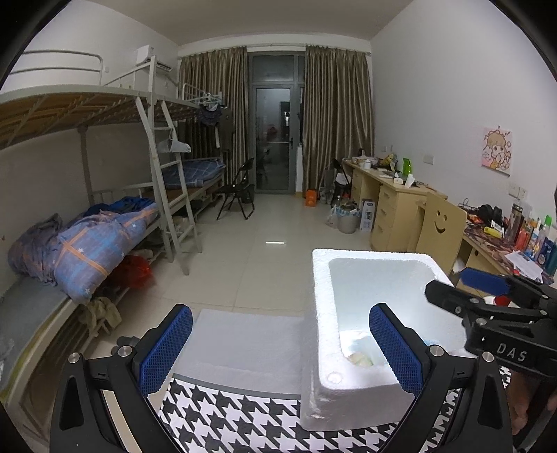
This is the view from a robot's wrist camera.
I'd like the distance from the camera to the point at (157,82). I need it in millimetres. About 2215 millimetres.
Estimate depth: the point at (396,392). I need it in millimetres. The depth is 116 millimetres.
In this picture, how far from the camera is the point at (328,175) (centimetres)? It's roughly 305.7 centimetres from the lens.
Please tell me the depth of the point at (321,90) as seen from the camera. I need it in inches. I'd say 109.8 inches.
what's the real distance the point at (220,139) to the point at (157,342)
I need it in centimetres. Estimated: 333.7 centimetres.
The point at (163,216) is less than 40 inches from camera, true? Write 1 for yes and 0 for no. 0
